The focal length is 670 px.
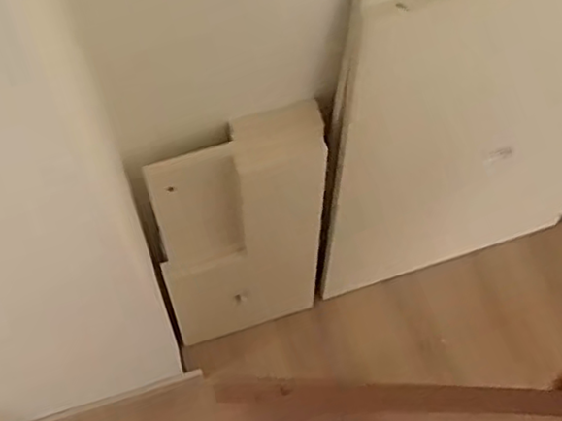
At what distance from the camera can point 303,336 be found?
146.6 centimetres

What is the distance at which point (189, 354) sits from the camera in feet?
4.51

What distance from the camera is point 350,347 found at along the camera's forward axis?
4.766ft

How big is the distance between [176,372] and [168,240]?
35.6 cm

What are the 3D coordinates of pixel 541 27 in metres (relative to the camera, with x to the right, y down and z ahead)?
(0.467, -0.330, 1.231)

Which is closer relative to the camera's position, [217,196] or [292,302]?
[217,196]

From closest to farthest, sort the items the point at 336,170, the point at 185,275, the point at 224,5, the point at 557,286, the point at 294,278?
the point at 224,5 < the point at 336,170 < the point at 185,275 < the point at 294,278 < the point at 557,286

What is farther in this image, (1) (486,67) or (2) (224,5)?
(1) (486,67)

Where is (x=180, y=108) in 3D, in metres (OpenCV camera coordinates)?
(-0.163, -0.164, 1.064)

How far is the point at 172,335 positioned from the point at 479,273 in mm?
674

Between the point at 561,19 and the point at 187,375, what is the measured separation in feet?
3.22

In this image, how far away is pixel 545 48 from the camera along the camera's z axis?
4.117 feet

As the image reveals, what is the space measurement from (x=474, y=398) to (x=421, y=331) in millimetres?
958

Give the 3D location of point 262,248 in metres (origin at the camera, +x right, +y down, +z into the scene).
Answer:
(-0.037, 0.073, 1.264)

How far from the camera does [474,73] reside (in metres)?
1.32

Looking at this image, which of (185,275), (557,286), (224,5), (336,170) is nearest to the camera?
(224,5)

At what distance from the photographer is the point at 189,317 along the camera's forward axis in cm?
131.6

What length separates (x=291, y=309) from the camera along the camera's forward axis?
1425 millimetres

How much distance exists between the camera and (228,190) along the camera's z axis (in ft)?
3.48

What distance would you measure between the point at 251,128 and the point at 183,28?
200mm

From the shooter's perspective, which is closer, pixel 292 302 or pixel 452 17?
pixel 452 17

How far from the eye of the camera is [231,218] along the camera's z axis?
1.12 m

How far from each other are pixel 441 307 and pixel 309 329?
28.5cm
